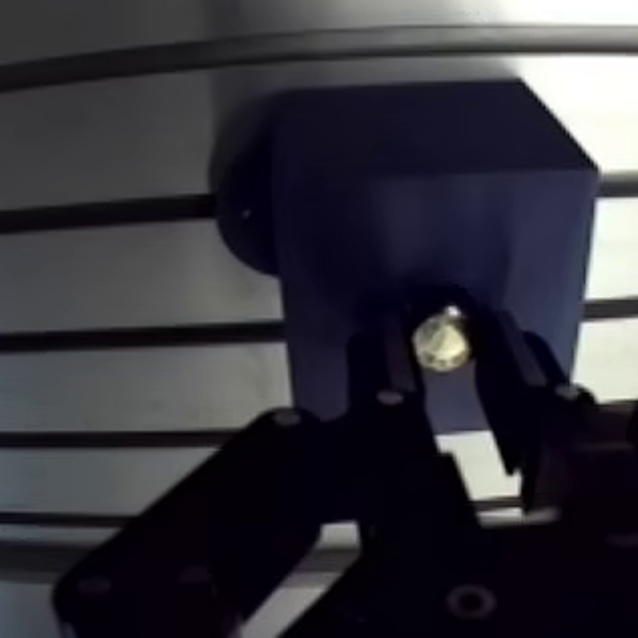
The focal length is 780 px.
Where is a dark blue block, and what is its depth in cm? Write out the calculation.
Pixel: (437, 180)
Edges: (274, 255), (587, 238)
Span in pixels = sqrt((587 - 274)**2 + (255 - 238)**2) = 313 px
True span ~ 7.3 cm
Depth = focal length * true span / span in pixels = 780 * 7.3 / 313 = 18.2 cm
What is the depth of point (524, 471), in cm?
14.4
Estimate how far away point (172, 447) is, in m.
0.30
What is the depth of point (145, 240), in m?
0.25
